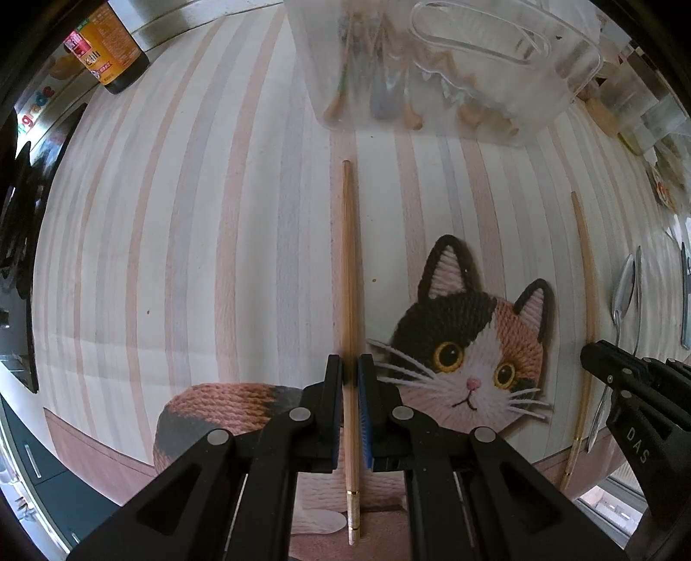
Is the point at 439,196 further away from the camera than the translucent plastic bin near 436,74? Write 1 for yes and 0 for no. 1
Is the point at 305,468 further away from the camera than the point at 452,179? Write 1 for yes and 0 for no. 0
Is the point at 389,399 further away from the camera than the slim round wooden chopstick near 347,276? Write 1 for yes and 0 for no. 0
Say the depth of the striped cloth near 181,242. Round it. That's 5 inches.
Camera distance of the point at 502,343? Round it. Depth: 5 inches.
Give the 3D distance separating the striped cloth near 181,242 and the translucent plastic bin near 436,74. Round it. Around 6 inches.
How far would I have to move to get from the slim round wooden chopstick near 347,276 to the point at 531,137 in a straight line? Round it. My estimate is 7 inches.
